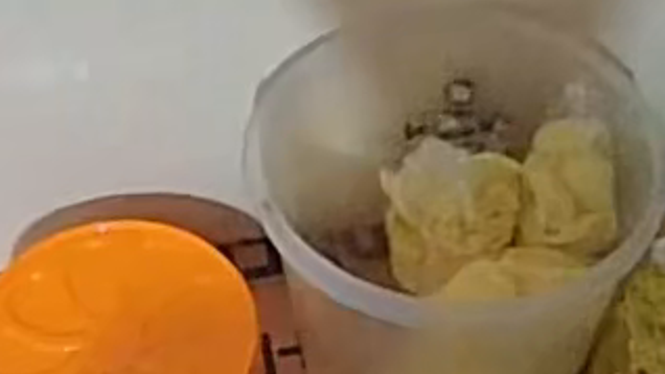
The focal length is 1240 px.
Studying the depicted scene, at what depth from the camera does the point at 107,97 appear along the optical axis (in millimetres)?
839

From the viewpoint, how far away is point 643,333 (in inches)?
33.01

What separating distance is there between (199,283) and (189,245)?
2.8cm

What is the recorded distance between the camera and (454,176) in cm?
81.5

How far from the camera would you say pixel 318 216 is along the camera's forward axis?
3.071 feet

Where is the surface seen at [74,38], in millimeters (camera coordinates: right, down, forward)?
(-172, -99, 828)

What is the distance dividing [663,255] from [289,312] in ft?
0.992

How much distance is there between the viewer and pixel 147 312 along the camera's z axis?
845mm

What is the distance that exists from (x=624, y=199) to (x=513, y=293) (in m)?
0.103

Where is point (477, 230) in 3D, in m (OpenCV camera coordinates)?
(0.097, 0.029, 0.829)

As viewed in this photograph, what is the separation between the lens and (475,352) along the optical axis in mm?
851

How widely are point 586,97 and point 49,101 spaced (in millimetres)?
360

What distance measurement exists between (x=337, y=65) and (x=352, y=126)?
0.058 meters

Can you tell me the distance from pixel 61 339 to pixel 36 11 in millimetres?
220

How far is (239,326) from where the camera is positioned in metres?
0.836

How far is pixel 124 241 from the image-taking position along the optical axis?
0.867 metres

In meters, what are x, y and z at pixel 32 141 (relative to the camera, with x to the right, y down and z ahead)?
(-0.211, -0.032, 0.865)

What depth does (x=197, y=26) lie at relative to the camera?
83.3 cm
